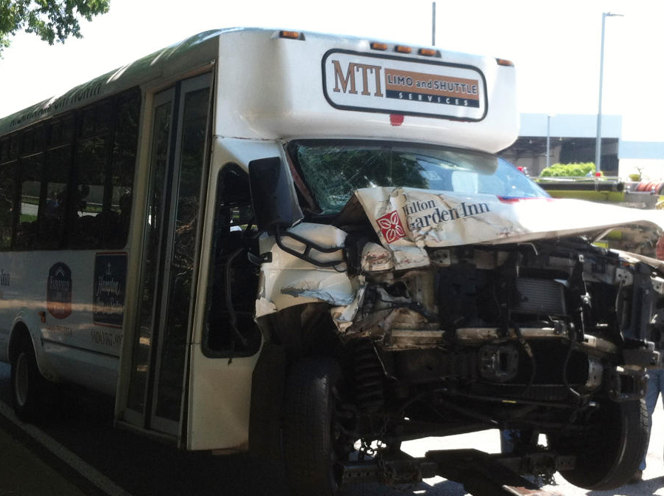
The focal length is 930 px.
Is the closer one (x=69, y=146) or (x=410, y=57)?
(x=410, y=57)

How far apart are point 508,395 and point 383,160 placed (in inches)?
76.2

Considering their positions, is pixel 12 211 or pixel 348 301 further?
pixel 12 211

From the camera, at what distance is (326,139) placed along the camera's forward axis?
6.21m

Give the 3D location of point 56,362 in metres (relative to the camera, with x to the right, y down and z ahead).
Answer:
(-2.50, 1.04, 8.46)

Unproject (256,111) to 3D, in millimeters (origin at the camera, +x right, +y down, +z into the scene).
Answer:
(-482, -874, 5986)

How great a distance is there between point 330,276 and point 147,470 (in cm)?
353

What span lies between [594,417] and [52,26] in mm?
12835

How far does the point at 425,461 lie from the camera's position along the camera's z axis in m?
5.21

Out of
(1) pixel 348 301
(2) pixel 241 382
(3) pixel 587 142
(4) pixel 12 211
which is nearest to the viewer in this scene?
(1) pixel 348 301

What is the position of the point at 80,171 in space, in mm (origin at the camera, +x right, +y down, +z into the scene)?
(-2243, -685, 8298)

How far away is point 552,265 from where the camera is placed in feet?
16.1

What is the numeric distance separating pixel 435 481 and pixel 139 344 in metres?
2.51

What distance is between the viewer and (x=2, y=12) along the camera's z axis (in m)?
14.9

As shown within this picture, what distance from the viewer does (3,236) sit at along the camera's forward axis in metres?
10.3

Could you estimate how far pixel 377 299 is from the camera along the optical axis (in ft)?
15.7

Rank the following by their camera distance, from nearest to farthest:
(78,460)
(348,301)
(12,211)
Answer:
(348,301)
(78,460)
(12,211)

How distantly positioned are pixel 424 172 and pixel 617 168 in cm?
6146

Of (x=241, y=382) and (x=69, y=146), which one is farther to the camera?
(x=69, y=146)

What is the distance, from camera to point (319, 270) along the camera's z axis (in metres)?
4.90

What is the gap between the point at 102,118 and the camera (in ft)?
25.9

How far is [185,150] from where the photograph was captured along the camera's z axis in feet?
20.8

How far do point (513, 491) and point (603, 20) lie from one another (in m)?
33.3
